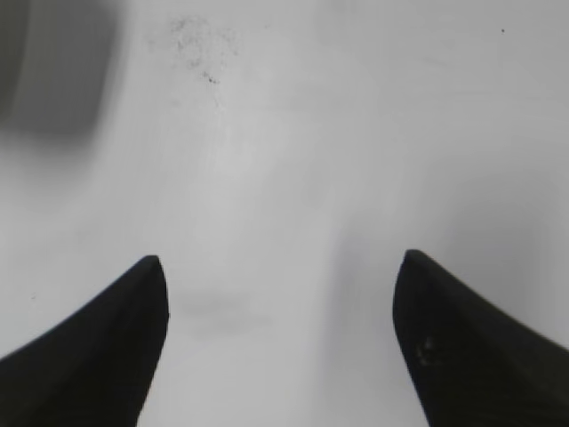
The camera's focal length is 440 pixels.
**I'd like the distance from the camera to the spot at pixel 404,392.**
approx. 28.3 centimetres

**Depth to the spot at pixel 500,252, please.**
approx. 27.5 centimetres

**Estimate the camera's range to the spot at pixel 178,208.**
approx. 30.0 centimetres

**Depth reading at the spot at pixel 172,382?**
approx. 30.2 centimetres

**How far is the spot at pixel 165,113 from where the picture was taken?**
approx. 30.1 centimetres

